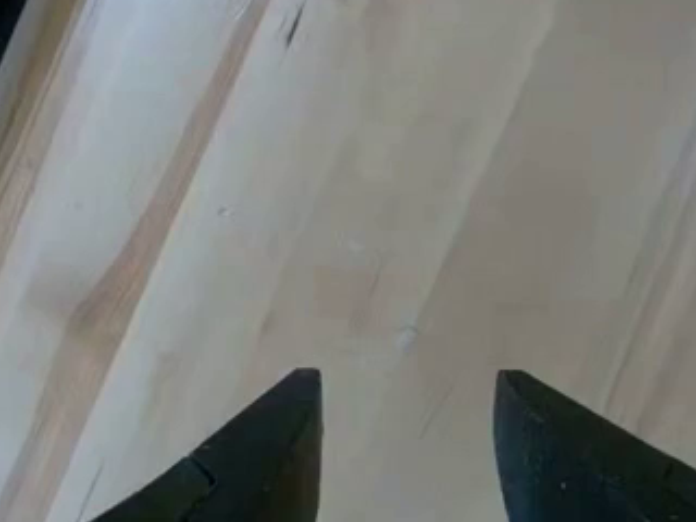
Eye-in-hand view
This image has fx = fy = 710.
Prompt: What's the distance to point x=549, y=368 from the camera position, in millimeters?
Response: Approximately 195 mm.

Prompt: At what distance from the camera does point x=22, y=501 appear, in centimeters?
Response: Approximately 24.1 cm.

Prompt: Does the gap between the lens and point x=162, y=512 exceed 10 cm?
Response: No.

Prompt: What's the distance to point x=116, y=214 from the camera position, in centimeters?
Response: Approximately 24.3 cm.

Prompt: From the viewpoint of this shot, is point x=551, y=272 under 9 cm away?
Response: No.

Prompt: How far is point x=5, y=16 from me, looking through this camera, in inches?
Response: Approximately 10.3 in.

